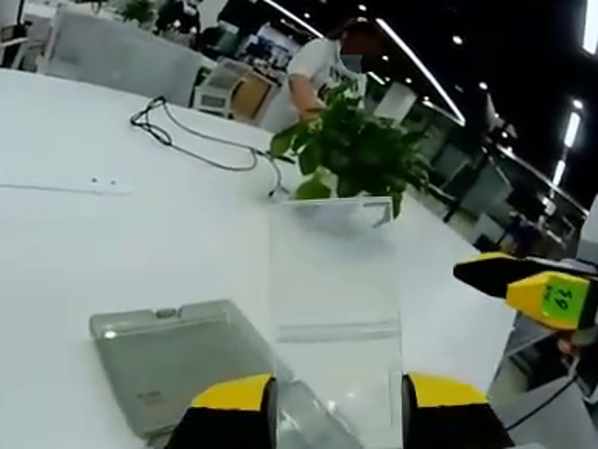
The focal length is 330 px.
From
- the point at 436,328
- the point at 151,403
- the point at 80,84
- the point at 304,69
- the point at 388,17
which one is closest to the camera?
the point at 151,403

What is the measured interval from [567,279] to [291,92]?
4.888ft

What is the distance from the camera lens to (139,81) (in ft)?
3.25

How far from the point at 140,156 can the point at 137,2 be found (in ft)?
8.91

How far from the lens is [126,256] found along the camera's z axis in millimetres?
364

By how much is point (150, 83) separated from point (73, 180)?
2.492 feet

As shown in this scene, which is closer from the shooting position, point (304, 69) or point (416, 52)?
point (304, 69)

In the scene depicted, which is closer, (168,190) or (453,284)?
(168,190)

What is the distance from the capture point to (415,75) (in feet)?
16.28

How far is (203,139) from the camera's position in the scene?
0.86 meters

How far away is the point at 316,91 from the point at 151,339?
1.52 metres

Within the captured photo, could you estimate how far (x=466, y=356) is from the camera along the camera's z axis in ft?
1.83

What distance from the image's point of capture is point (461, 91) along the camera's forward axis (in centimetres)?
465.9

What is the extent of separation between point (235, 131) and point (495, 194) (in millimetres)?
4933

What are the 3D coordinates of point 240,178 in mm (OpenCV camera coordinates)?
(-139, -108, 764)

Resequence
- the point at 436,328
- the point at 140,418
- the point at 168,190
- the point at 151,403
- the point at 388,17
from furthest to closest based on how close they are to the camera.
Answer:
the point at 388,17, the point at 436,328, the point at 168,190, the point at 151,403, the point at 140,418

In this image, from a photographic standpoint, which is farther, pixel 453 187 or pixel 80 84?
pixel 453 187

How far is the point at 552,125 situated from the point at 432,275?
4.62 meters

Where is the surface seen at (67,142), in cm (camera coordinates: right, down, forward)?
(-43.3, -15.1, 48.5)

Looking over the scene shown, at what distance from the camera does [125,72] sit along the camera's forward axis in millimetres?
957

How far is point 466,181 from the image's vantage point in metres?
1.96

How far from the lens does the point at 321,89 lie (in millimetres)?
1561

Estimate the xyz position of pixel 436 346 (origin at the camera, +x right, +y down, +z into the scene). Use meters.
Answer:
(0.250, 0.227, 0.538)
